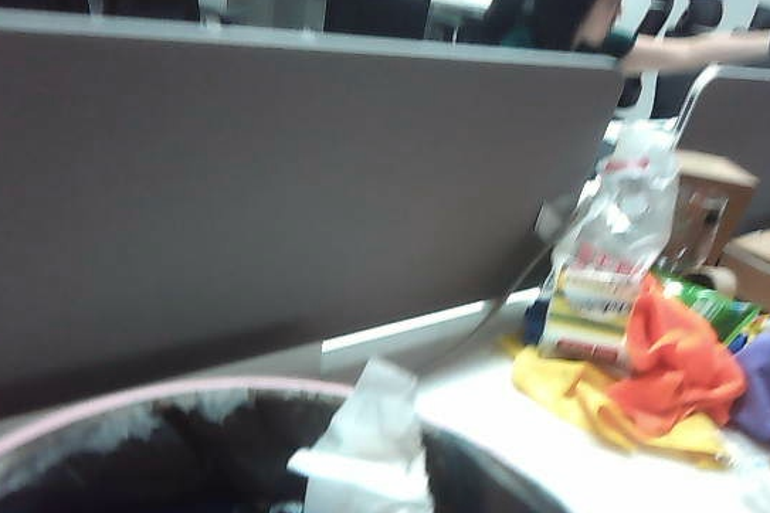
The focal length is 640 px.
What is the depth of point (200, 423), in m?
0.255
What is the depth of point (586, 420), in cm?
72.5
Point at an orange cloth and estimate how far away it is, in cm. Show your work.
Position in the image: (687, 374)
Edges: (632, 418), (708, 322)
Size in pixels = √((708 − 632)² + (418 − 322)²) = 122 px
Actual size ≈ 14.8 cm
Depth = focal length × actual size / size in pixels = 640 × 14.8 / 122 = 77.6 cm
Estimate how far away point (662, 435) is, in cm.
72.3
